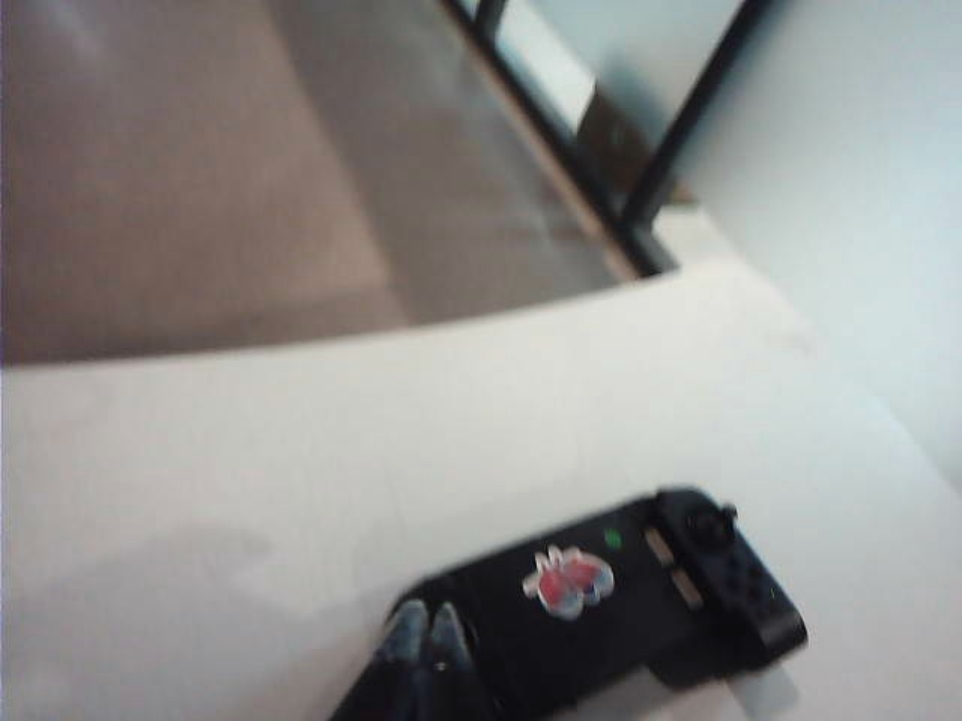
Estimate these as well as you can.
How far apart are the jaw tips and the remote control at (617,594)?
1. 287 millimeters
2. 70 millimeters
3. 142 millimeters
1.

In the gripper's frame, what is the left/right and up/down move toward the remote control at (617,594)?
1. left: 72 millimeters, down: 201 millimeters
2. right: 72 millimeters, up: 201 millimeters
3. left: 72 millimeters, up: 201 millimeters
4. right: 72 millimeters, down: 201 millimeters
4.

